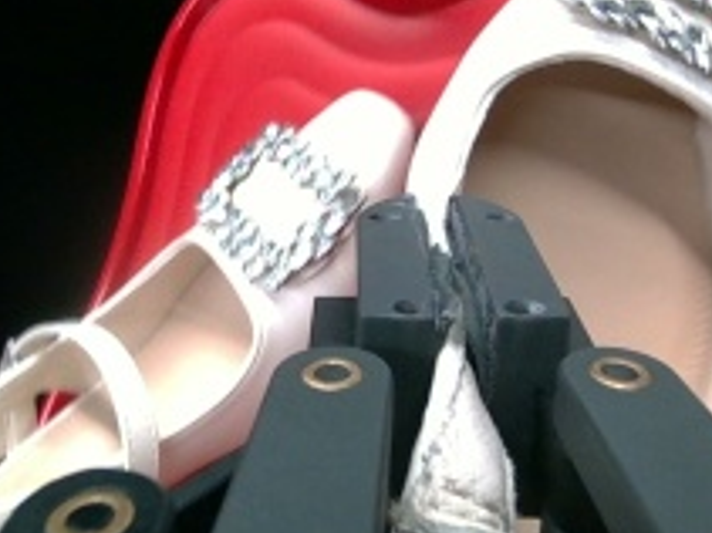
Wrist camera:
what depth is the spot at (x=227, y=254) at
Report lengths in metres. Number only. 0.218
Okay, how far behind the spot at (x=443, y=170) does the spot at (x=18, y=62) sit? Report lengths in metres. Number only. 0.981
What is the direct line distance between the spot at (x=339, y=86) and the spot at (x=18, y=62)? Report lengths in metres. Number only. 1.014
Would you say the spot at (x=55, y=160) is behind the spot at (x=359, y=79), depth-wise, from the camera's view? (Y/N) Y
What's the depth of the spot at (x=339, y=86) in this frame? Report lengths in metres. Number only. 0.273
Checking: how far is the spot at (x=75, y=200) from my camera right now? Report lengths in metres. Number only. 1.239
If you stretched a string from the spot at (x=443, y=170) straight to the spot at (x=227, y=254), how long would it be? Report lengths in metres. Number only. 0.101
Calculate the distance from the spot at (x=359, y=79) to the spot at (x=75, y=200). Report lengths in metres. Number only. 1.081
